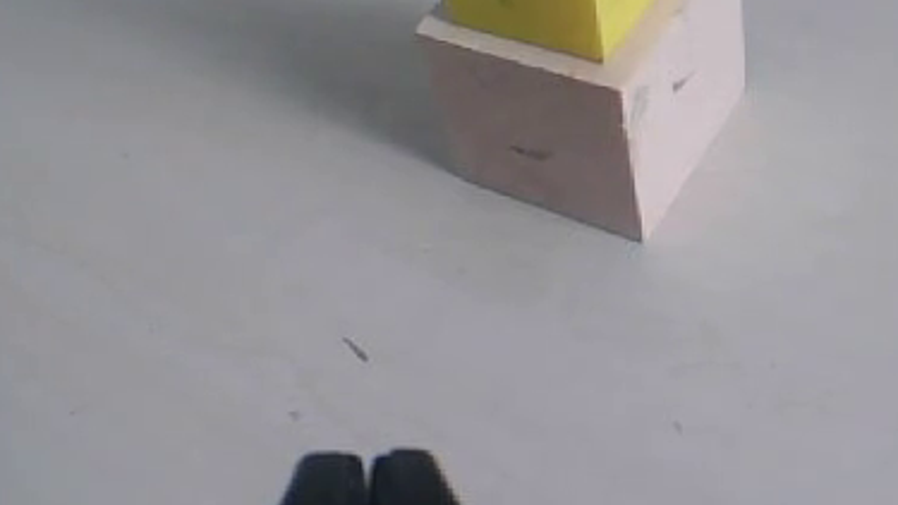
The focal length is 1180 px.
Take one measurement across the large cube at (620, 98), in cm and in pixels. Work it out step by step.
Physical size ≈ 11.0 cm
Endpoints: (454, 155), (744, 57)
Size in pixels = √((744 - 454)² + (155 - 57)²) = 306 px
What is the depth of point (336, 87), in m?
0.51
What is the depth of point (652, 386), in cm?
38.1
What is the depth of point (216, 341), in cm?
44.4
